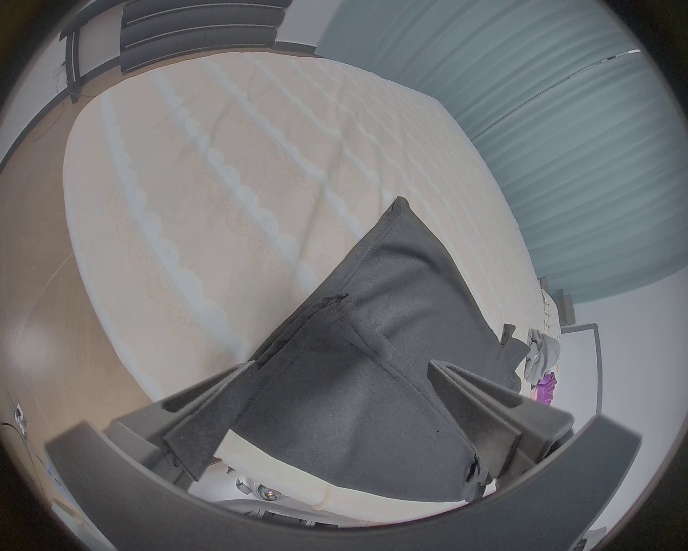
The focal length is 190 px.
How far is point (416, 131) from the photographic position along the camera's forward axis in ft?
1.218

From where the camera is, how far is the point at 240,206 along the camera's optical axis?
5.39 inches

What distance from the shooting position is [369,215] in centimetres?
20.6

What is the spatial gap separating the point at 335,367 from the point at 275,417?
6.1cm

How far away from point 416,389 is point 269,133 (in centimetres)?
32.4

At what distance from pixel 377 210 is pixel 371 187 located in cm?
3.3

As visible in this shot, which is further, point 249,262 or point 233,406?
point 249,262

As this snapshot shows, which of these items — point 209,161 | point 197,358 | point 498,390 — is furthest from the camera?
point 209,161

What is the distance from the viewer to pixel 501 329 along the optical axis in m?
0.345

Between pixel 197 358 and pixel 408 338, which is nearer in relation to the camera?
pixel 197 358

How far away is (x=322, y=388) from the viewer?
0.433 ft

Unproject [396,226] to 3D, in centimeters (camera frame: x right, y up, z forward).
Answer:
(6.2, 5.8, 20.8)

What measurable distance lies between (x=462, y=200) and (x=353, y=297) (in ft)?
1.320

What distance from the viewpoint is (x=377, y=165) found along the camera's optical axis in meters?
0.239

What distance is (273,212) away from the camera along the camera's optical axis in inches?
5.90

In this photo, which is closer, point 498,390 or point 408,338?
point 498,390

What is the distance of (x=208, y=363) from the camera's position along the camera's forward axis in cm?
10.3

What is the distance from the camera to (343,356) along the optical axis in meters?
0.146

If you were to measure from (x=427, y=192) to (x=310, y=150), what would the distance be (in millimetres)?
212

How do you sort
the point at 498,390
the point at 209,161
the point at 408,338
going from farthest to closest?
1. the point at 408,338
2. the point at 209,161
3. the point at 498,390

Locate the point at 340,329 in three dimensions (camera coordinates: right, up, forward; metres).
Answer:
(-0.003, -0.044, 0.150)

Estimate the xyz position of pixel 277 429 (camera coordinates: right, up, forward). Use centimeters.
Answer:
(-4.9, -11.4, 10.9)

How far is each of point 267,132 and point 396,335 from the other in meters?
0.261
